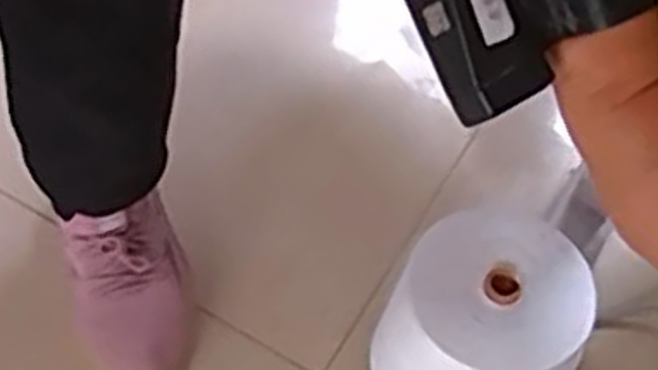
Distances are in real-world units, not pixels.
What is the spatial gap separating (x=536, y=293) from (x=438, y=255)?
0.249 ft

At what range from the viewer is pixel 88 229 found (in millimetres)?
867

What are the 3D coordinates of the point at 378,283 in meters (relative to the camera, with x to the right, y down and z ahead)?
(0.042, 0.085, 0.932)

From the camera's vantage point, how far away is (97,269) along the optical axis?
87.3 cm

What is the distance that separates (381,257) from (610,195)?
1.790 feet

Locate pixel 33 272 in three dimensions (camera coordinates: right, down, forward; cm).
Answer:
(-26.0, 7.7, 94.3)

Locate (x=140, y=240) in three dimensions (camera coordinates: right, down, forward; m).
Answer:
(-0.153, 0.045, 0.873)

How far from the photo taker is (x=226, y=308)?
926 mm

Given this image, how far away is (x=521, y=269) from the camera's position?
78.0 cm

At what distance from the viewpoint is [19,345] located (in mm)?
913

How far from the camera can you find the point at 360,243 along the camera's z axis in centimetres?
94.8

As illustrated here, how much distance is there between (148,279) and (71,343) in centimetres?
10.1

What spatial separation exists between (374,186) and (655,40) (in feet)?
1.990

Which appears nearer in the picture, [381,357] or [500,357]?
[500,357]

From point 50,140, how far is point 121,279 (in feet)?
0.463

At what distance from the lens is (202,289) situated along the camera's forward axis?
93.4 cm

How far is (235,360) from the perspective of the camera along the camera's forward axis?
0.909 m

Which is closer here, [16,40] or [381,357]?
[16,40]

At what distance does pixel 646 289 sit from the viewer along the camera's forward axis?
0.965 metres

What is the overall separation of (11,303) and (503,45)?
668mm
